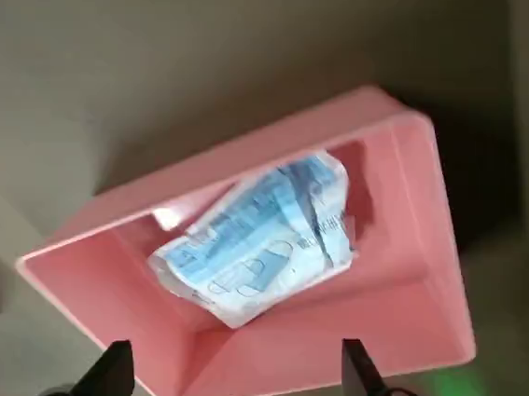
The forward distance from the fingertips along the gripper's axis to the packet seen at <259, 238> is 0.197 metres.
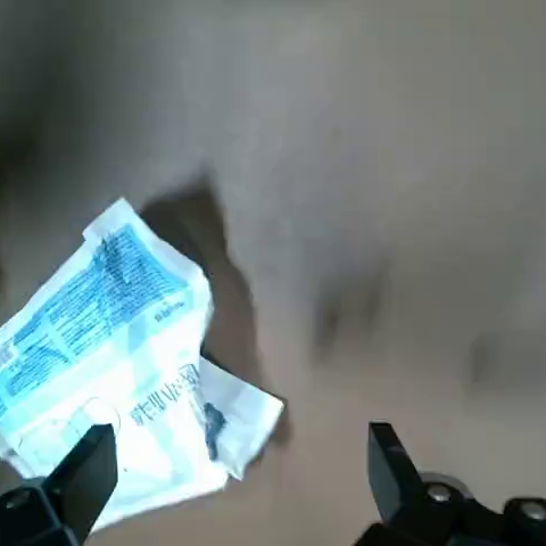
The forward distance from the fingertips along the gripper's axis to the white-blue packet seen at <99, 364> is 0.067 metres.
